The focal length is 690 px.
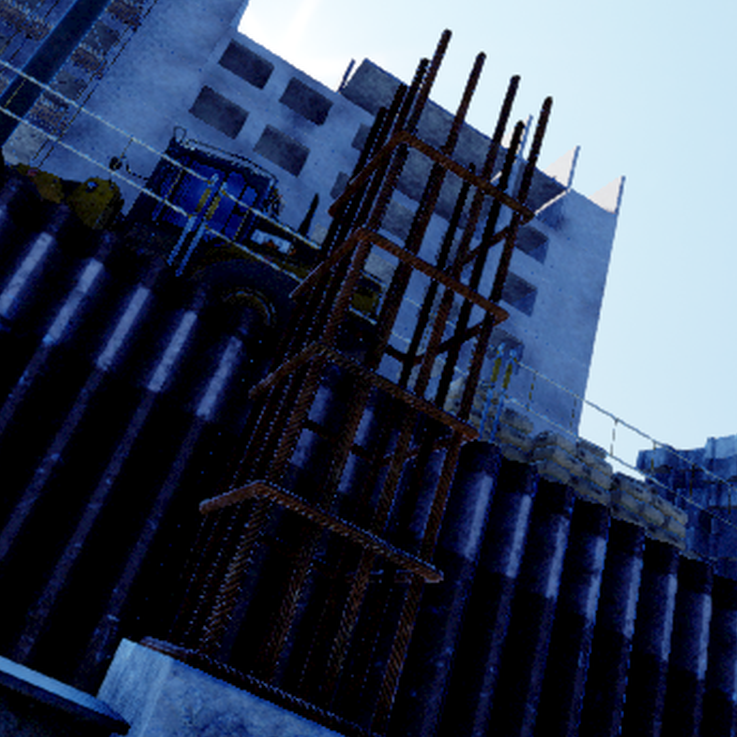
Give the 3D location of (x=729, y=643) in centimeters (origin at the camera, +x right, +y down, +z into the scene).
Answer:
(384, 299, 849)

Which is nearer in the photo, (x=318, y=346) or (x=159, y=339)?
(x=318, y=346)

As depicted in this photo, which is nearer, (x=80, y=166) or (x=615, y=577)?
(x=615, y=577)

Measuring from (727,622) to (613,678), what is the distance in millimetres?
1859

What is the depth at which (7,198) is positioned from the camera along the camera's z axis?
5734 mm

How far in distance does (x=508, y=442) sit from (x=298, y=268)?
144 inches

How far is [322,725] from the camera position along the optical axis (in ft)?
4.97

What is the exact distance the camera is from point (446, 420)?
1910 mm

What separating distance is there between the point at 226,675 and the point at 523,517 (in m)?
6.45

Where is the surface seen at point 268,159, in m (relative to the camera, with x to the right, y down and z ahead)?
(-6.17, -12.70, 40.52)

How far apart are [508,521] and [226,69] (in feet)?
118

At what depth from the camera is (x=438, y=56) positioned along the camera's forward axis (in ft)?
7.75

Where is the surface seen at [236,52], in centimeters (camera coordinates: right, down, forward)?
(-790, -1880, 3916)

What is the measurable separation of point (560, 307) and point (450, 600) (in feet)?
128

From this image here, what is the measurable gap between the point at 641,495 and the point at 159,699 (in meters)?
9.60

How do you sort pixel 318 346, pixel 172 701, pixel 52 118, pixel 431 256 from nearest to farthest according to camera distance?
1. pixel 172 701
2. pixel 318 346
3. pixel 52 118
4. pixel 431 256

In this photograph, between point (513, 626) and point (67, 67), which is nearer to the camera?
point (513, 626)

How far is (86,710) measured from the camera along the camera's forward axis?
136 centimetres

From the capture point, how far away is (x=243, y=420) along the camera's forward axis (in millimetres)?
6352

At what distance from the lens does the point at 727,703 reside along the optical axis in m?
8.20

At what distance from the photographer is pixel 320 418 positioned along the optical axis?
6.74 meters

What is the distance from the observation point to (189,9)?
121ft

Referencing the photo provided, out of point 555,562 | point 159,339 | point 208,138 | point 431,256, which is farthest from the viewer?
point 431,256
